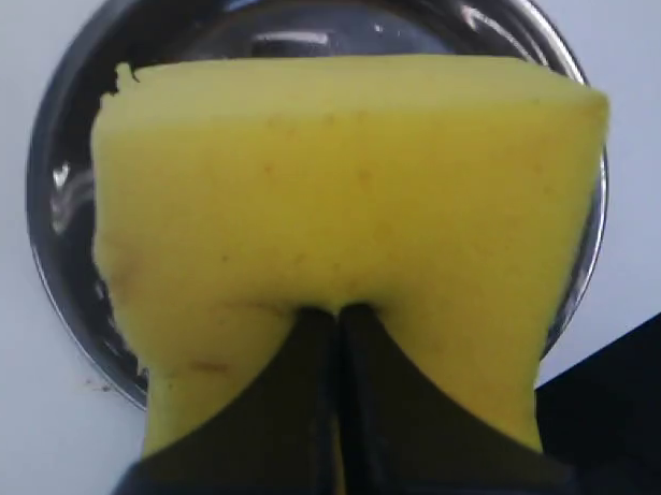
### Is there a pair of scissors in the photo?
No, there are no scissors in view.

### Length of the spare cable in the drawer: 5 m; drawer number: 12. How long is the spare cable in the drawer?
5 m

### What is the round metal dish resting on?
A pale, whitish surface.

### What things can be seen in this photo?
A yellow sponge-like block, a round shiny metal dish, dark gripper fingers and a pale surface are in view.

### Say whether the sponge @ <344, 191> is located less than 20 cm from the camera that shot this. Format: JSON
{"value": true}

